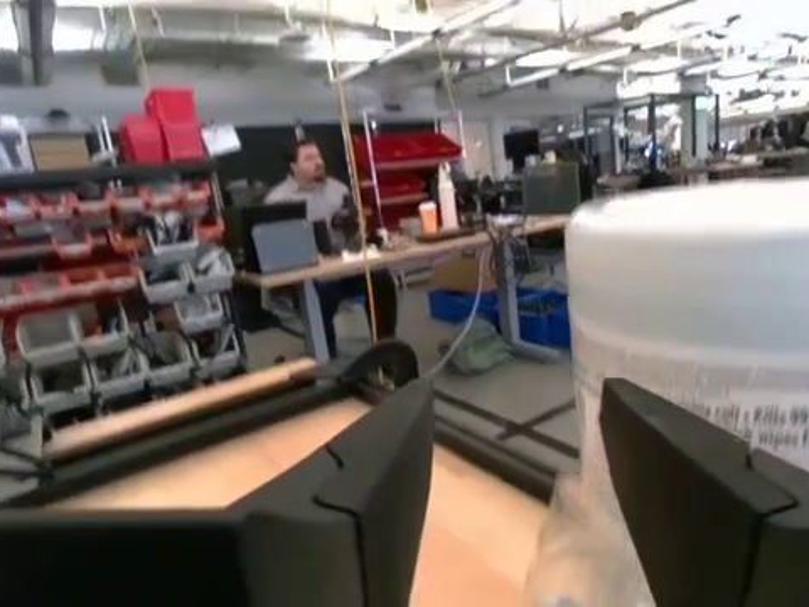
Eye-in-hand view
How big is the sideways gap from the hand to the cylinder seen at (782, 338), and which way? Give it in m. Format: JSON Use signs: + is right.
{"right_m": 0.057}

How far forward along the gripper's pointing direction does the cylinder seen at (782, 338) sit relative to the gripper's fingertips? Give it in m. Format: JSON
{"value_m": 0.010}

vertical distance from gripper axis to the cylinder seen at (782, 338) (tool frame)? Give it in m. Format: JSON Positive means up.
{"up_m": 0.009}

